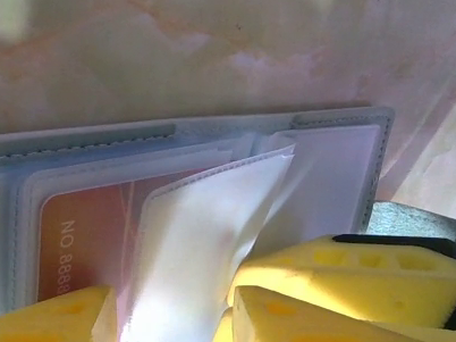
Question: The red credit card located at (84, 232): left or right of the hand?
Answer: left

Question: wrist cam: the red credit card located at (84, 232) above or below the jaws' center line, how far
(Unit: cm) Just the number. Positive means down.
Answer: -1.4

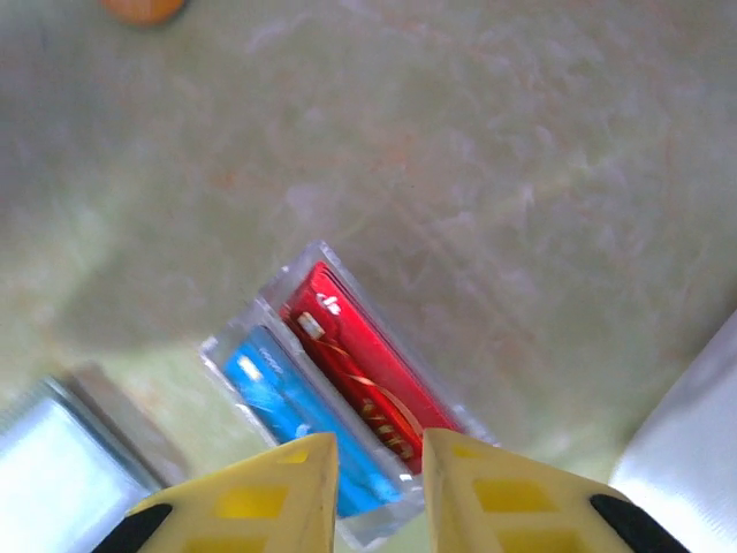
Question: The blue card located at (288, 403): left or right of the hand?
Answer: left

